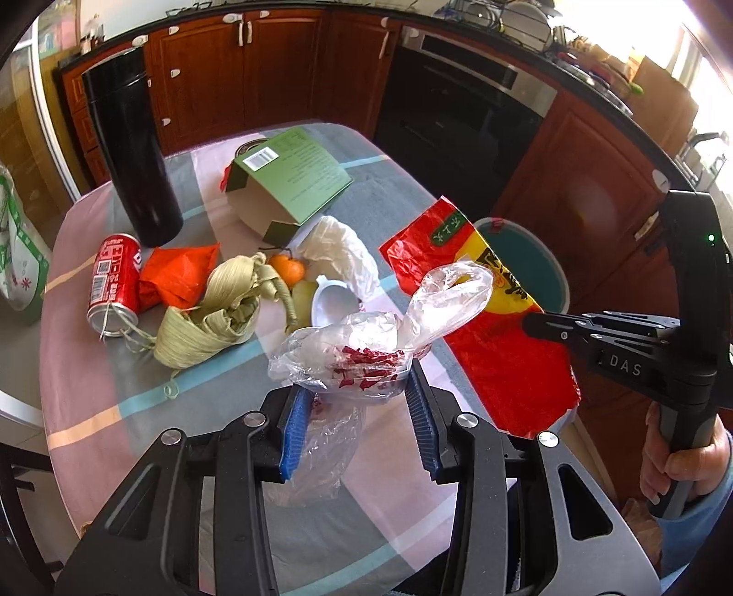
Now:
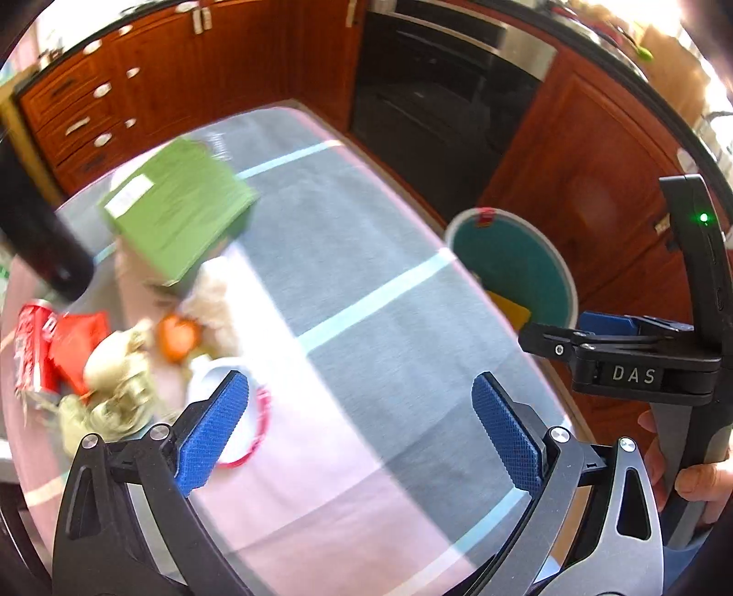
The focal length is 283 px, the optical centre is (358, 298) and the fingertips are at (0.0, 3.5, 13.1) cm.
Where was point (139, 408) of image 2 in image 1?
[248, 322]
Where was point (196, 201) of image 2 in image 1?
[316, 173]
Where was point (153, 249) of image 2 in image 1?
[286, 198]
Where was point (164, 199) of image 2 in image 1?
[293, 166]
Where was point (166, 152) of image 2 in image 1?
[287, 137]
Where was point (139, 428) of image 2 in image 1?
[243, 341]
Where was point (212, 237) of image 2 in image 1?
[325, 200]
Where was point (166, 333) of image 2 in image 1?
[281, 264]
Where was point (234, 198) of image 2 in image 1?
[340, 179]
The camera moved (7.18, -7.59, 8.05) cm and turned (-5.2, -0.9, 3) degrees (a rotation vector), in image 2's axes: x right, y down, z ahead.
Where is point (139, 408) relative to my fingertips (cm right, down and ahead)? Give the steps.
Same point in image 1: (248, 322)
Lens distortion: too large to triangulate
Depth ≈ 14.9 cm
Right of the camera ≈ -16.1 cm
Down from the camera ≈ 8.1 cm
From the fingertips = (right, down, depth) - fingertips = (-16.1, 8.1, 14.9) - (0.0, 3.5, 13.1) = (-16.1, 4.6, 1.8) cm
Is that point where the fingertips would close? no
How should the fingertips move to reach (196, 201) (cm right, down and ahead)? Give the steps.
Same point in image 1: (316, 173)
Lens distortion: too large to triangulate
Depth ≈ 17.4 cm
Right of the camera ≈ -11.9 cm
Down from the camera ≈ -7.1 cm
From the fingertips = (right, down, depth) - fingertips = (-11.9, -7.1, 17.4) - (0.0, 3.5, 13.1) = (-11.9, -10.6, 4.3) cm
Is that point where the fingertips would close? no
